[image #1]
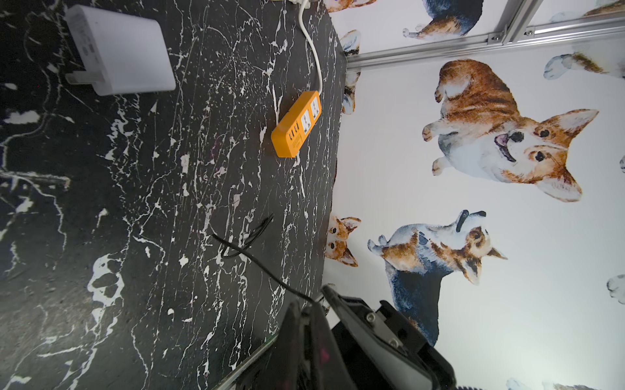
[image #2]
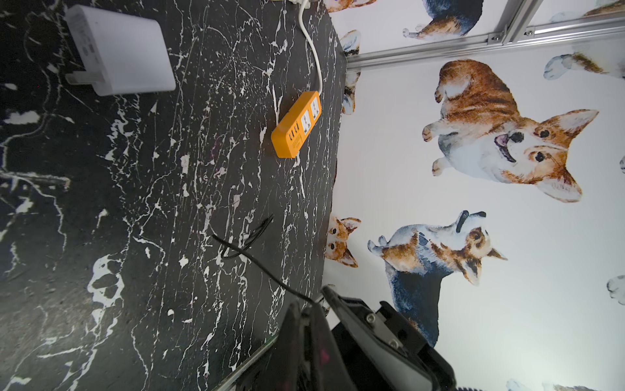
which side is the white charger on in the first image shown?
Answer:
left
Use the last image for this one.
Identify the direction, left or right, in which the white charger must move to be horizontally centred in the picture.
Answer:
right
